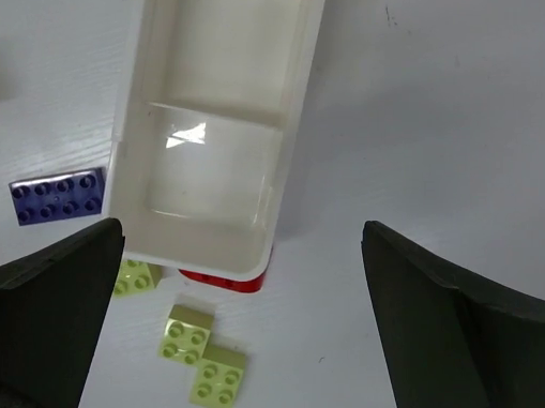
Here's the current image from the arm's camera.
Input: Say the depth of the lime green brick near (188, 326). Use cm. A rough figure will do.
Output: 29cm
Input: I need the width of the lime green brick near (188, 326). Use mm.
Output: 31mm
